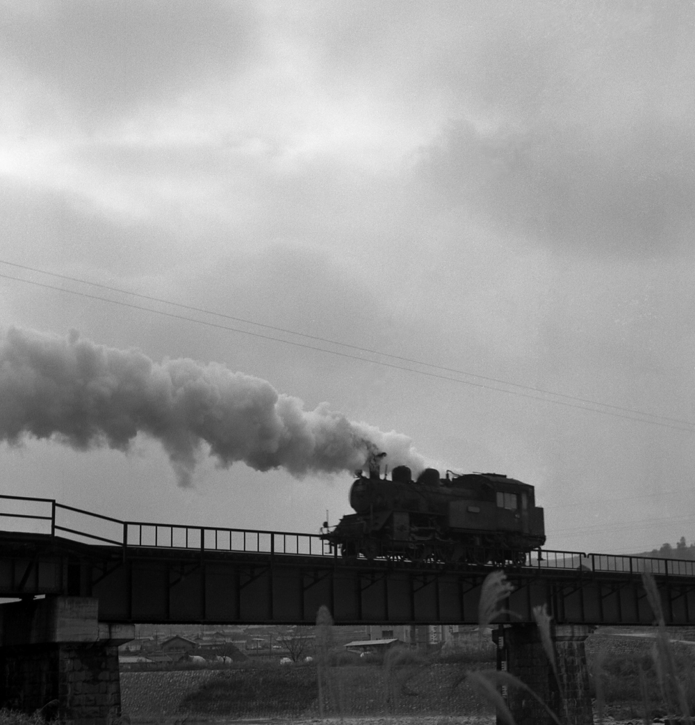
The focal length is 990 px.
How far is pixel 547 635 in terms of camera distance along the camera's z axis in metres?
6.32

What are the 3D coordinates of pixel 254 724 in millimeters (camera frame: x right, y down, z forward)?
(-6490, 25328, 69000)

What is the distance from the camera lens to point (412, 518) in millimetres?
43531

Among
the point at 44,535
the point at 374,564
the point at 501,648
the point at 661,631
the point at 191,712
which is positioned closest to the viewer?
the point at 661,631

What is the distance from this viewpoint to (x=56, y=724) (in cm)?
2445

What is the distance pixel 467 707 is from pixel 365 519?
115 ft

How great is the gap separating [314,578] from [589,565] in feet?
68.8

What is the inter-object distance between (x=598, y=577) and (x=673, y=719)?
41.0 meters

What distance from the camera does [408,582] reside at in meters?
40.3

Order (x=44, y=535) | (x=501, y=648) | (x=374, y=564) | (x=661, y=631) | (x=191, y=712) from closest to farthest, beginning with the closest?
(x=661, y=631) → (x=44, y=535) → (x=374, y=564) → (x=501, y=648) → (x=191, y=712)

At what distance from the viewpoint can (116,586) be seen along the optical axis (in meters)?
31.1

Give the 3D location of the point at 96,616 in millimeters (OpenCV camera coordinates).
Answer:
(-7287, 7378, 28609)

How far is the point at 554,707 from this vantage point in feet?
149

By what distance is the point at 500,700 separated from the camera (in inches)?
247

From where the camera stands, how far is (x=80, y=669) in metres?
28.2

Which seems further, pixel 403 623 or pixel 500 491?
pixel 500 491

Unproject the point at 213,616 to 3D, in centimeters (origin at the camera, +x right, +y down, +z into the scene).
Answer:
(-455, 859, 3341)

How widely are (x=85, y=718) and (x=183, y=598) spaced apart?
5959 millimetres

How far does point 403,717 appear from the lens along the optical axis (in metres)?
69.8

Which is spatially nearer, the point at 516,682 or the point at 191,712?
the point at 516,682

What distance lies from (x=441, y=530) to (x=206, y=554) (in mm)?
14790

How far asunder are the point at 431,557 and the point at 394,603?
4.62m

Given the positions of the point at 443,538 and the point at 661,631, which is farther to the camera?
the point at 443,538
